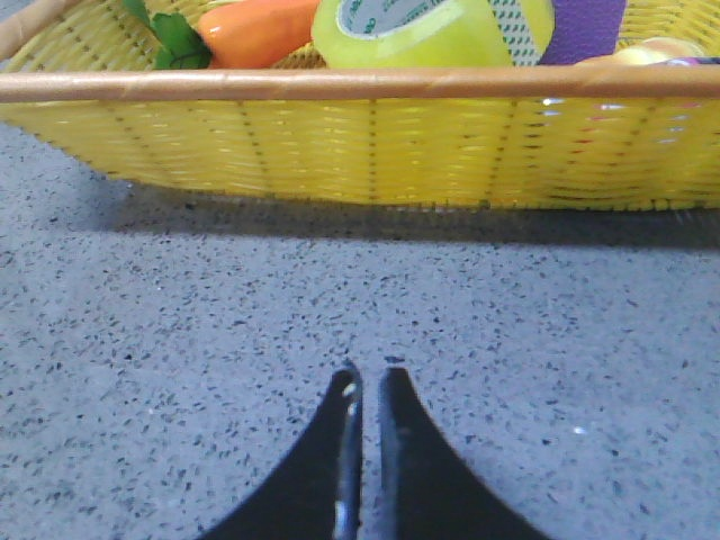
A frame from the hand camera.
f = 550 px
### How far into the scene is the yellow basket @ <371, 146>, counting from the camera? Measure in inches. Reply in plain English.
The depth of the yellow basket @ <371, 146> is 8.0 inches.

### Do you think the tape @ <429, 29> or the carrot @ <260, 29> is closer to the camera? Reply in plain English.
Looking at the tape @ <429, 29> and the carrot @ <260, 29>, the camera sits closer to the tape.

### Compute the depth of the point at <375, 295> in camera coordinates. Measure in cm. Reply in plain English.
The range from the camera to the point at <375, 295> is 20.4 centimetres.

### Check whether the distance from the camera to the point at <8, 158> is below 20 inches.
Yes.

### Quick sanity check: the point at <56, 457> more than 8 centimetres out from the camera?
Yes.

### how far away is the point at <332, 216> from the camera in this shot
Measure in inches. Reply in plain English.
The point at <332, 216> lies at roughly 9.5 inches from the camera.

